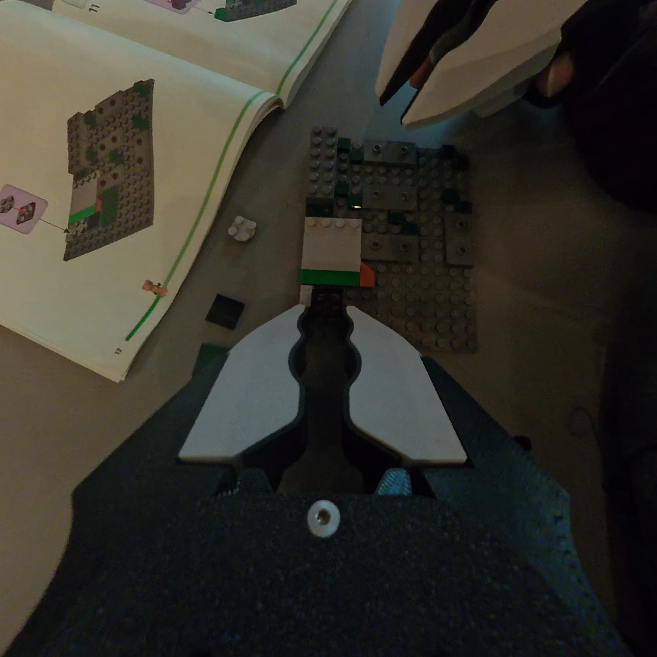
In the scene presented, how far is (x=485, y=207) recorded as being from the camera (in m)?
0.17

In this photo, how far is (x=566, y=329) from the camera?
15.4cm

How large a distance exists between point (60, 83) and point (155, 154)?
7.1 centimetres

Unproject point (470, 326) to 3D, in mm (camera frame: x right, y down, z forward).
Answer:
(77, -1, 151)

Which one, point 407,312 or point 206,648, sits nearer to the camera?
point 206,648

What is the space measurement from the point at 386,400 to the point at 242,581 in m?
0.05

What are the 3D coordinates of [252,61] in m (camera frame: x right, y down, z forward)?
(-0.050, -0.177, 0.183)

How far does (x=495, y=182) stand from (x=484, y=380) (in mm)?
124

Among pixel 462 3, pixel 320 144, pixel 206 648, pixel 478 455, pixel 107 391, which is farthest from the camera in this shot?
pixel 320 144

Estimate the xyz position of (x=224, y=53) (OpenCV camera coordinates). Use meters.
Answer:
(-0.069, -0.183, 0.183)

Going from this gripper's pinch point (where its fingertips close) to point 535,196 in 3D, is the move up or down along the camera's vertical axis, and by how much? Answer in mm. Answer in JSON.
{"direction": "up", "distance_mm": 73}

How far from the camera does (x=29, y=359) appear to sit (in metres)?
0.14

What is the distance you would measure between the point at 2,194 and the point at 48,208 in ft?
0.10

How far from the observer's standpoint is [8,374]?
0.14 metres

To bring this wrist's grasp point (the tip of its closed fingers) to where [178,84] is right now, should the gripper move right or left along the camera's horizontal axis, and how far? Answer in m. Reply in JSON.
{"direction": "left", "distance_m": 0.085}

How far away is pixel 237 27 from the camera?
19.0 centimetres

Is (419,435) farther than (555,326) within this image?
No

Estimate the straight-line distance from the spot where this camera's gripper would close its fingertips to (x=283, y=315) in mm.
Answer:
34

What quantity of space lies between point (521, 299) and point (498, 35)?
11.7 centimetres

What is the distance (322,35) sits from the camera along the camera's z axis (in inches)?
7.47

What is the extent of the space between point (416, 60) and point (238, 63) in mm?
130

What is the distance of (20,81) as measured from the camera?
0.16 metres

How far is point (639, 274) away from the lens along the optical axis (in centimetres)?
16.2

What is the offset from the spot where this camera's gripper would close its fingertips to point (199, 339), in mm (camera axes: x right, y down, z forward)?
(-68, 15, 5)

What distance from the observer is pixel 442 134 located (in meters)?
0.18

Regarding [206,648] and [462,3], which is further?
[462,3]

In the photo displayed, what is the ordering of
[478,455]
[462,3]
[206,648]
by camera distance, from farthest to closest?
[462,3] > [478,455] > [206,648]
